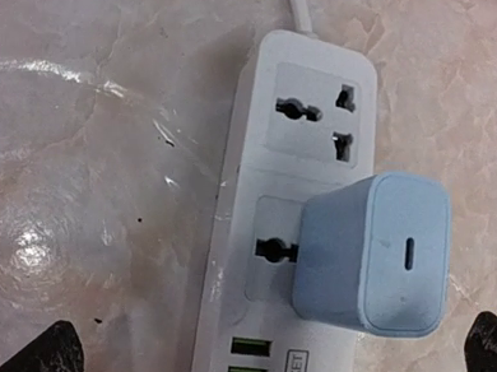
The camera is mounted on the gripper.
Prompt: Measured horizontally, which is nearer the left border of the photo: the blue charger at (375, 255) or the white power strip at (298, 105)?
Response: the white power strip

Prompt: Suppose the white power strip at (298, 105) and the blue charger at (375, 255) swapped spots. In the image, which side of the white power strip at (298, 105) would the blue charger at (375, 255) then be on: left or right?
Response: left

